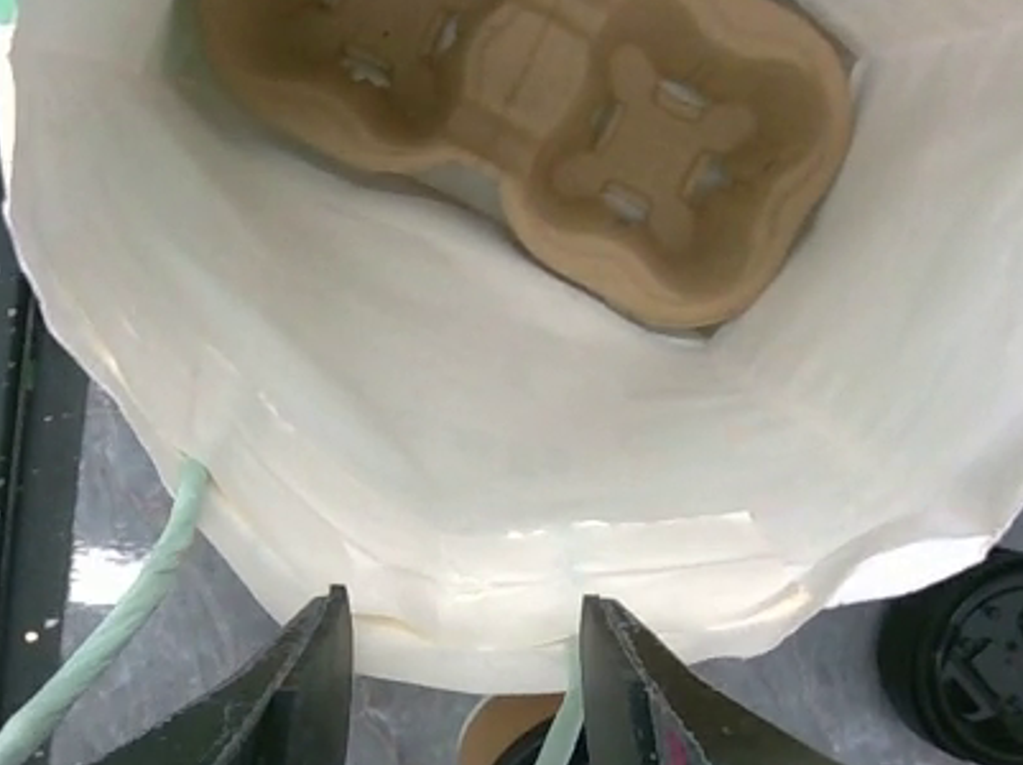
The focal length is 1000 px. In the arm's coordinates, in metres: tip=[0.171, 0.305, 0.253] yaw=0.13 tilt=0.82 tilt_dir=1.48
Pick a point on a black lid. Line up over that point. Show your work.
Black lid: at (1011, 664)
Spot straight below the gripper: (439, 604)
Error right in the picture ≈ 0.273 m
Error up in the picture ≈ -0.072 m
Picture right, in the arm's axes = (cos(yaw), sin(yaw)) = (cos(0.13), sin(0.13)) = (0.992, 0.130)
Picture up, in the arm's axes = (-sin(yaw), cos(yaw)) = (-0.130, 0.992)
Move = error right * picture right + error up * picture up = 0.273 * (0.992, 0.130) + (-0.072) * (-0.130, 0.992) = (0.280, -0.036) m
New position = tip + move = (0.171, 0.305) + (0.280, -0.036) = (0.451, 0.269) m
Distance to move = sqrt(0.280^2 + (-0.036)^2) = 0.282 m
Lined up before the move (within 0.02 m)? 0.282 >= 0.02, so no
